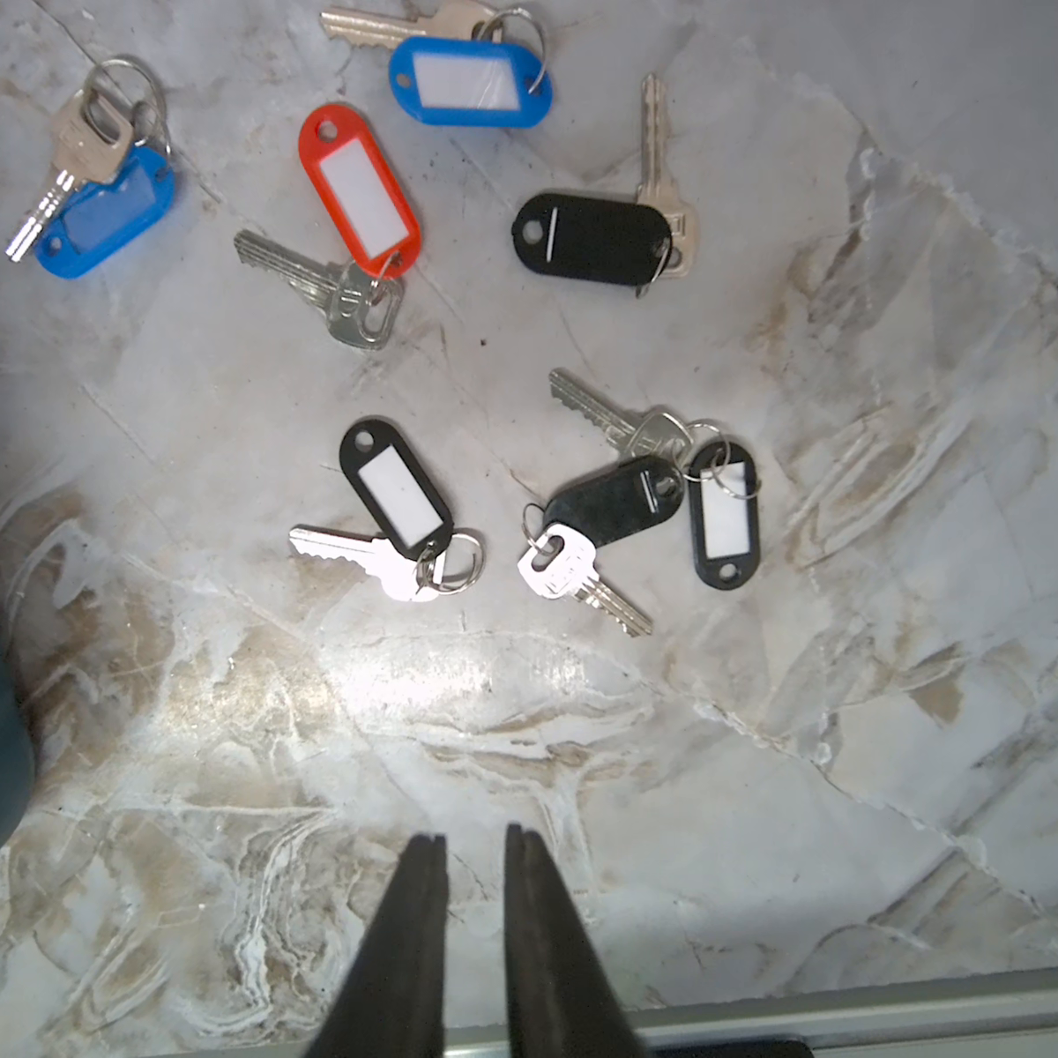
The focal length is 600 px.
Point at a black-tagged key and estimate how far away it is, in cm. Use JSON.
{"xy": [581, 236], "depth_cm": 18.1}
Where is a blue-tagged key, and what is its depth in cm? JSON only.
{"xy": [116, 211], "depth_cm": 17.6}
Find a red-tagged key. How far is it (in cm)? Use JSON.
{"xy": [340, 152], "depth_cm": 17.5}
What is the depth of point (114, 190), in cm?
17.5
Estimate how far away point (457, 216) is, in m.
0.18
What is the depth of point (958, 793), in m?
0.23
